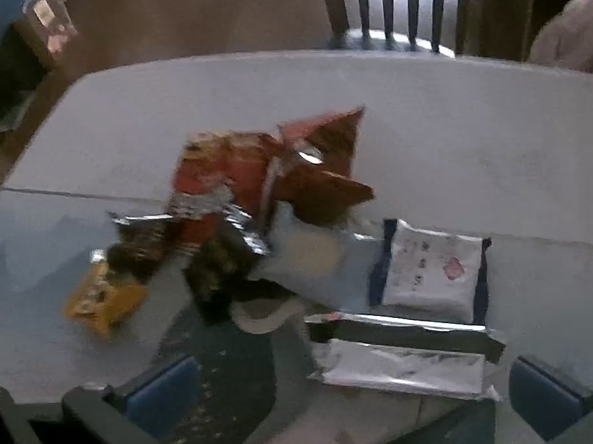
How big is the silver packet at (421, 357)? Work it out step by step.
Physical size ≈ 12.2 cm
Edges: (311, 345), (495, 365)
Size in pixels = √((495 - 311)² + (365 - 345)²) = 185 px
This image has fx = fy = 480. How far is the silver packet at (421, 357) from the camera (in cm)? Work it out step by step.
Distance = focal length · physical size / size in pixels = 480 · 12.2 / 185 = 31.7 cm
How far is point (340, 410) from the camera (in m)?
0.296
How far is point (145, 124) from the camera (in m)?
0.448
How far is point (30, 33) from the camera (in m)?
1.646
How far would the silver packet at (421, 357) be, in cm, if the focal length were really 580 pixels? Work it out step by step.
Distance = focal length · physical size / size in pixels = 580 · 12.2 / 185 = 38.2 cm
